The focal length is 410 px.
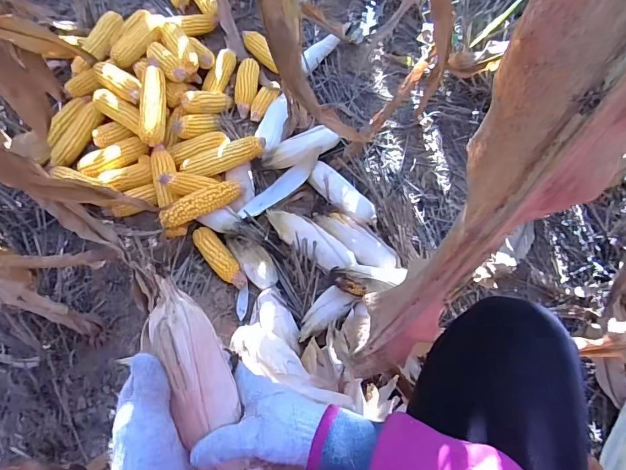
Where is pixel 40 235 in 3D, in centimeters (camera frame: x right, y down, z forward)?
(-59.9, 0.1, 90.2)

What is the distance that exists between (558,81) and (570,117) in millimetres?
16

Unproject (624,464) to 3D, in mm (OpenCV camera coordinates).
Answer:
(492, 363, 647)

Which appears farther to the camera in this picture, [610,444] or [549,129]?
[610,444]

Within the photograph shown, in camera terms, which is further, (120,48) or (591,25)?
(120,48)

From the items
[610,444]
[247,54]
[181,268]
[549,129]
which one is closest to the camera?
[549,129]

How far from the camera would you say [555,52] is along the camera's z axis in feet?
0.545

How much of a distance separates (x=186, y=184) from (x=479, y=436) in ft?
2.355

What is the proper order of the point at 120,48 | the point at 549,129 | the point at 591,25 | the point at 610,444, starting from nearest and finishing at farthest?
the point at 591,25 < the point at 549,129 < the point at 610,444 < the point at 120,48

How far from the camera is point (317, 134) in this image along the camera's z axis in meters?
0.932

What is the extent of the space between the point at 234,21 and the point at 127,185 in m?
0.562

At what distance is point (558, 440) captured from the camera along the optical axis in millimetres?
382

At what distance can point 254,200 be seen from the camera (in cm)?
94.0

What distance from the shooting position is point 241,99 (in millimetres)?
1046

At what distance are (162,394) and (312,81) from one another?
0.881 metres

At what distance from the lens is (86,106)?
1.000m

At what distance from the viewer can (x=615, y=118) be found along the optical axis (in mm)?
169

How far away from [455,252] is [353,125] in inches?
31.91

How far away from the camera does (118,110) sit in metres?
0.951

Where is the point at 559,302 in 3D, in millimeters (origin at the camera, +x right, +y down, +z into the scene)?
(499, 136, 828)

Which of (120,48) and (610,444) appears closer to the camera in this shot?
(610,444)

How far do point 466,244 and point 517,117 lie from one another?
0.246ft

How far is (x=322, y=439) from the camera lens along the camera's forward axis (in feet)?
1.182
